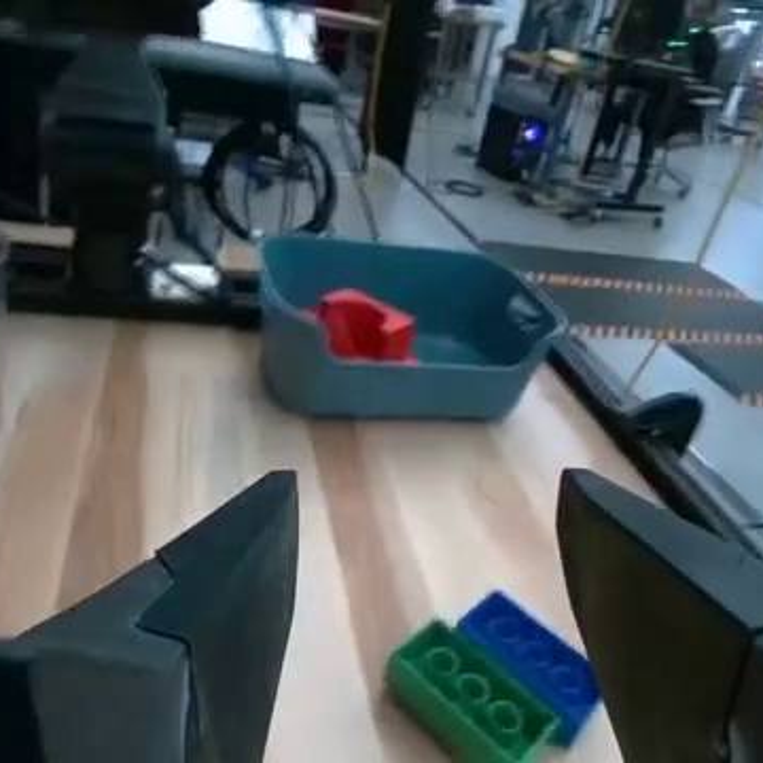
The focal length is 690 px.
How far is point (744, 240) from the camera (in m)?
4.98
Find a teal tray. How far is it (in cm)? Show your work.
Pixel: (401, 371)
Edge pixels: (262, 326), (565, 331)
Apparent size = √((565 − 262)² + (331 − 326)²) = 303 px
Real size ≈ 21.0 cm
Depth = focal length × real size / apparent size = 690 × 21.0 / 303 = 47.8 cm
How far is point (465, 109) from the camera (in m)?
5.71
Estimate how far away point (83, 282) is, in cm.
52.5
